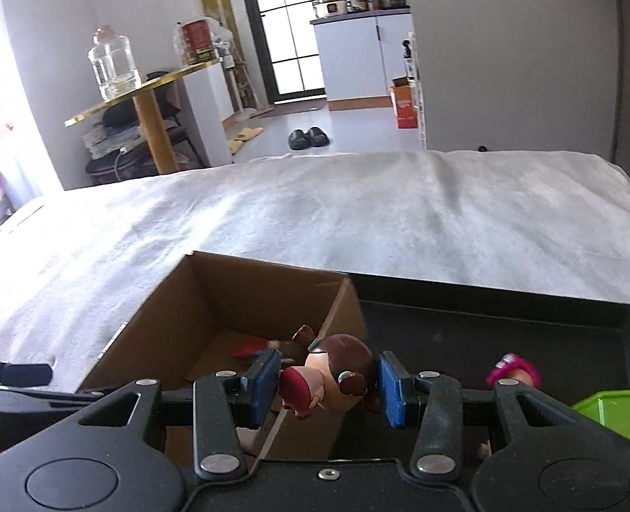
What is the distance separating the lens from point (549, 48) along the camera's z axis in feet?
3.474

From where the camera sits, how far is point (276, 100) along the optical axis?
10.546ft

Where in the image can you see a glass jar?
[115,66]

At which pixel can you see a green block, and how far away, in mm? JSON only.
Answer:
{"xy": [610, 411], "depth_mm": 163}

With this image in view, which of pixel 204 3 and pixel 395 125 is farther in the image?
pixel 204 3

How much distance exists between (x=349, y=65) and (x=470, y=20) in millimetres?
1454

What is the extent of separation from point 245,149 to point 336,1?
4.221ft

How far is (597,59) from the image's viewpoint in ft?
3.246

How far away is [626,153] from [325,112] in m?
2.111

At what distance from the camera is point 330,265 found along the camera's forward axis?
0.438 metres

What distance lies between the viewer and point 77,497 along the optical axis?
40mm

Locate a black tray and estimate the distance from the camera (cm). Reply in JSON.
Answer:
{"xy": [491, 320], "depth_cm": 30.1}

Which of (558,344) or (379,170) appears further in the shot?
(379,170)

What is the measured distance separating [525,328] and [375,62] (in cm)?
255.3

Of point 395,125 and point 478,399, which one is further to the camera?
point 395,125

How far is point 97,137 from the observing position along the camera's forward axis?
1482mm

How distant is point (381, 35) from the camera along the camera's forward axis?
2210 millimetres

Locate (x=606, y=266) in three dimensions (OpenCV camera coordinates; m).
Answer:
(0.331, 0.008, 0.319)

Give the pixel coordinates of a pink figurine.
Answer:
(514,371)

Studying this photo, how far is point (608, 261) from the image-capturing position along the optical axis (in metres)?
0.325

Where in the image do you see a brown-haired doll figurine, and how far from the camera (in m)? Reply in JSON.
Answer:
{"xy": [329, 379], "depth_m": 0.121}

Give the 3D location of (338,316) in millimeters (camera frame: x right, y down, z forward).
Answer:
(15, 38, 228)
